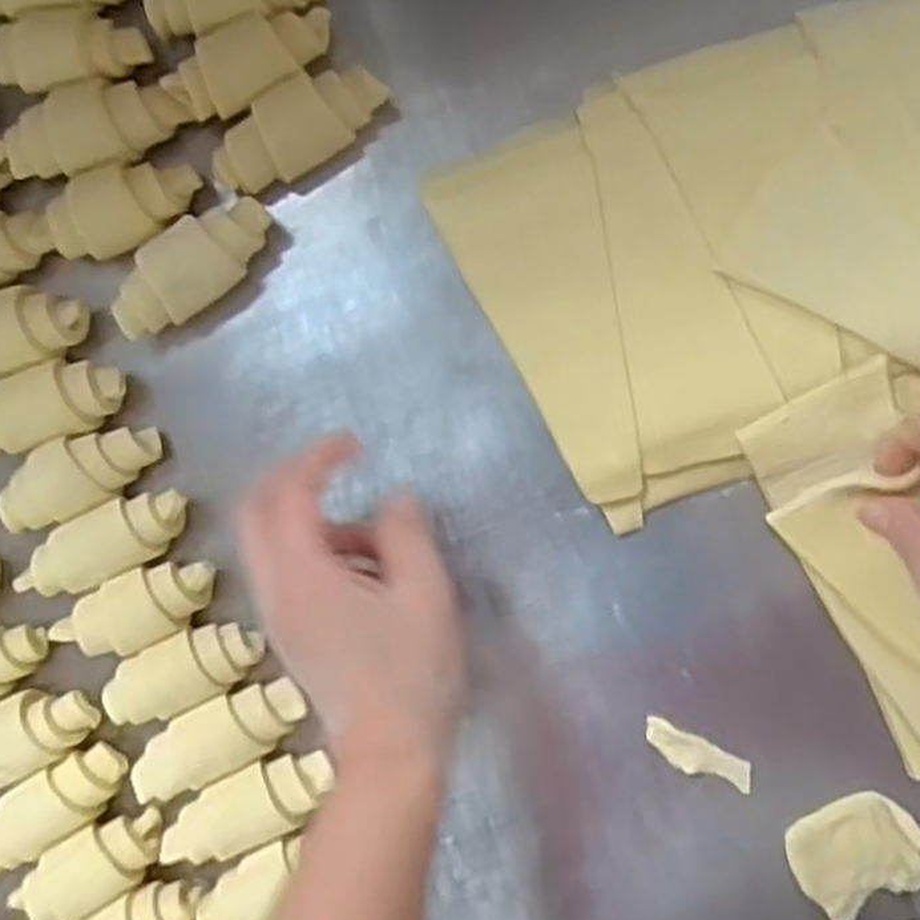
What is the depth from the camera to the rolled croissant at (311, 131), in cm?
45.6
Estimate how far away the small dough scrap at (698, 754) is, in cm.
46.4
